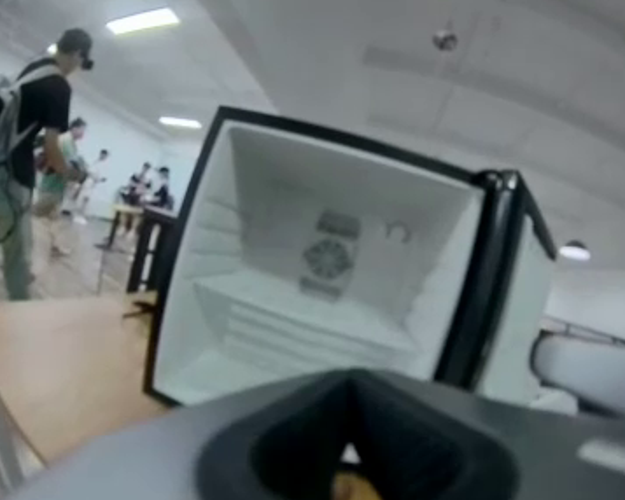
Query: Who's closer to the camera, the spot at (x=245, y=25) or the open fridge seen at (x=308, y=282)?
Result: The open fridge seen at (x=308, y=282)
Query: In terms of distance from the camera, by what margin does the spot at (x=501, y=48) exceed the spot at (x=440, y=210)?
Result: About 1.47 metres
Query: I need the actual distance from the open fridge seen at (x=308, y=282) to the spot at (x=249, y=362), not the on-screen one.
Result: About 0.20 metres
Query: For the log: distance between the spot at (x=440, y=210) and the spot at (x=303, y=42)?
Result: About 2.14 metres
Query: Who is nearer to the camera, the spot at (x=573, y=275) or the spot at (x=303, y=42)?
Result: The spot at (x=303, y=42)
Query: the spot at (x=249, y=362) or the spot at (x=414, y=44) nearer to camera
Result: The spot at (x=249, y=362)
